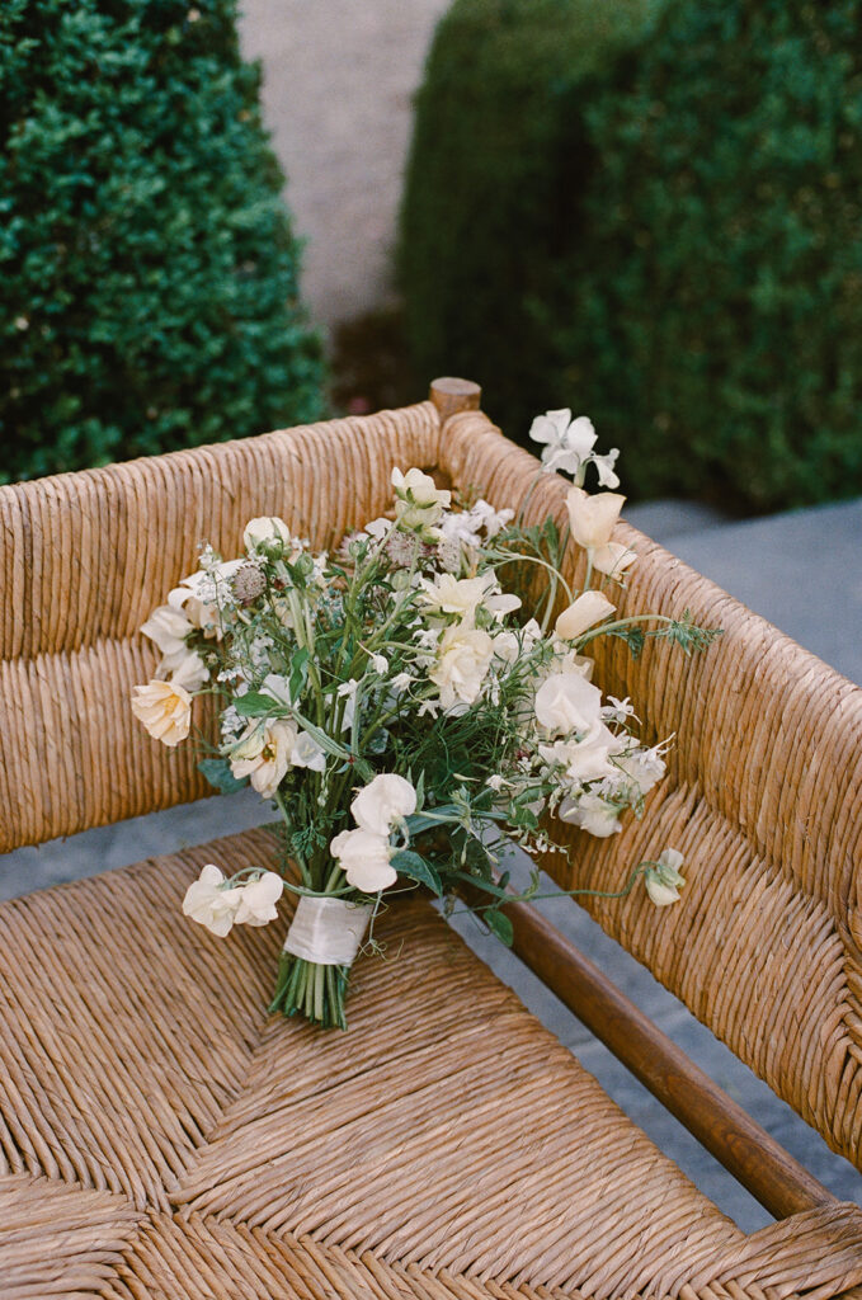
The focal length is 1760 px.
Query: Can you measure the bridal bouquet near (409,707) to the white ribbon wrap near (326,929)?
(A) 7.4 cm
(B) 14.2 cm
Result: B
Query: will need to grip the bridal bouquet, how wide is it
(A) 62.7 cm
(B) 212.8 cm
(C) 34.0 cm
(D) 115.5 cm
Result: C
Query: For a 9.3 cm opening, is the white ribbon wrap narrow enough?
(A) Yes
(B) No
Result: A
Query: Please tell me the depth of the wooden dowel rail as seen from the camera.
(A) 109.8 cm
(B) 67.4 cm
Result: A
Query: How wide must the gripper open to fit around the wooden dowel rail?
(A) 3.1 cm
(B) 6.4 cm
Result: A
